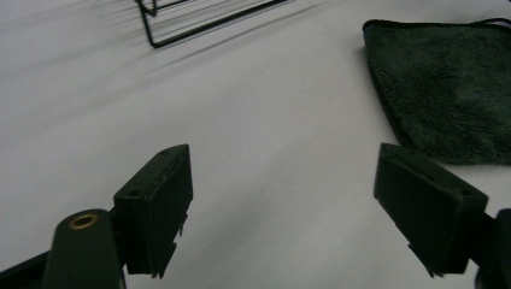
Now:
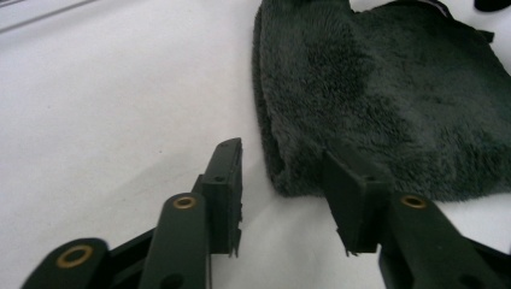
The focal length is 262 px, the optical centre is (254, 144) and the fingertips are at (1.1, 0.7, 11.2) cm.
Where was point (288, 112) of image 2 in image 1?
[411, 89]
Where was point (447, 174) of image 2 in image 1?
out of view
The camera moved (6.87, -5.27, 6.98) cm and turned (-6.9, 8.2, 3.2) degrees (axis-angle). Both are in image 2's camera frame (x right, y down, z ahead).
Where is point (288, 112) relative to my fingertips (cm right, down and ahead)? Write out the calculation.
Match in image 1: (411, 89)
Lens distortion: small
With the camera's turn undone = (411, 89) rotated by (6.9, -8.2, -3.2) degrees = (364, 53)
Shift in x = 364 − 288 = 76 px
Pixels from centre = 364 − 254 = 110 px
Depth = (focal length × move right − pixels from centre × move ahead) / shift = (262 × 6.87 − 110 × 6.98) / 76 = (1799.94 − 767.8) / 76 = 1032.14 / 76 = 13.6 cm
Right of the camera = (x − centre x) × depth / focal length = (288 − 254) × 13.6 / 262 = 1.8 cm
Down from the camera = (y − centre y) × depth / focal length = (112 − 144) × 13.6 / 262 = -1.7 cm
Offset = (right, down, depth) − fingertips = (1.8, -1.7, 13.6) − (1.1, 0.7, 11.2) = (0.7, -2.4, 2.4) cm
Between the fingers? no
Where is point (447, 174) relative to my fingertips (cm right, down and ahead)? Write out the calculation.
Match in image 1: out of view, so can't triangulate
Estimated depth ≈ 12.3 cm
Right of the camera = (x − centre x) × depth / focal length = (447 − 254) × 12.3 / 262 = 9.1 cm
Down from the camera = (y − centre y) × depth / focal length = (174 − 144) × 12.3 / 262 = 1.4 cm
Offset = (right, down, depth) − fingertips = (9.1, 1.4, 12.3) − (1.1, 0.7, 11.2) = (8.0, 0.7, 1.1) cm
Between the fingers? no
